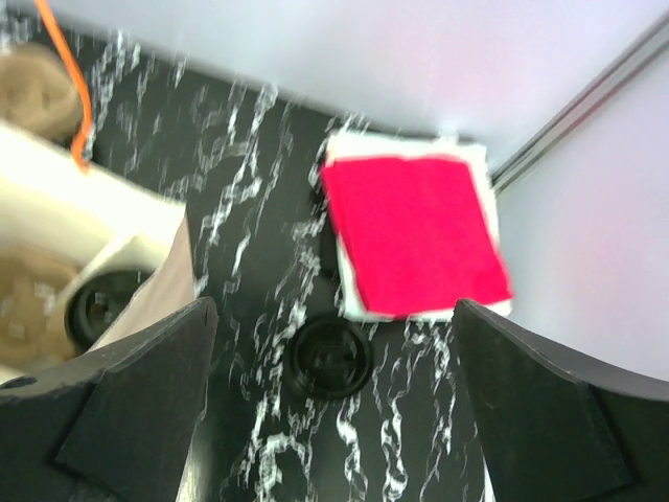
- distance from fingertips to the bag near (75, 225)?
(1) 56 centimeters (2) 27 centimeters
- 2
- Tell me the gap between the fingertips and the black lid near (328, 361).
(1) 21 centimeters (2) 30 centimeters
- 2
